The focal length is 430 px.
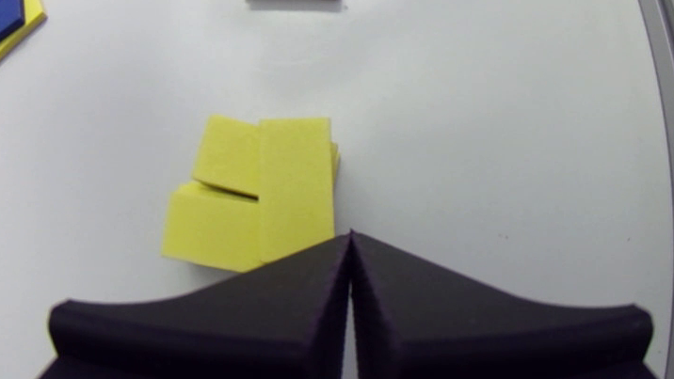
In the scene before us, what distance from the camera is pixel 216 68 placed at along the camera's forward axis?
6.20 inches

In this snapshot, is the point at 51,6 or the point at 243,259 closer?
the point at 243,259

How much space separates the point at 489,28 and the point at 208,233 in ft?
0.440

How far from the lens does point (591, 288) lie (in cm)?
14.3

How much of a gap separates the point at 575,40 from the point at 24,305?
0.265m

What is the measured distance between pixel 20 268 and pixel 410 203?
163 millimetres

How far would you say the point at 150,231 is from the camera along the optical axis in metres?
0.147

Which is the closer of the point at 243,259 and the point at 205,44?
the point at 243,259

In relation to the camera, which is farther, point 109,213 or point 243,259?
point 109,213

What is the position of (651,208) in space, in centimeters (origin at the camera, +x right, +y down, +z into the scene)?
(13.3, 1.3, 14.7)

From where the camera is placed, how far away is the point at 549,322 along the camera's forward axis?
0.051 metres

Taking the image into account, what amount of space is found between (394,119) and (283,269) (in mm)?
83

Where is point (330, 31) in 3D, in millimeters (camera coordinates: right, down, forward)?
(-3, -62, 160)

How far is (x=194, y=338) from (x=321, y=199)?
0.249ft

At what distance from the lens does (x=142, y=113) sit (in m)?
0.154

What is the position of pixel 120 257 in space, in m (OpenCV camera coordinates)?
(-0.081, 0.028, 0.145)

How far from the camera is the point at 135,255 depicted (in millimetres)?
146

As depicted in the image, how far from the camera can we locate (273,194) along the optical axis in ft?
0.405

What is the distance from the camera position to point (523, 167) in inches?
5.92

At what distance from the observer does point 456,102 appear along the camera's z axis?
15.5 cm

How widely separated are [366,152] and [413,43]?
0.159ft
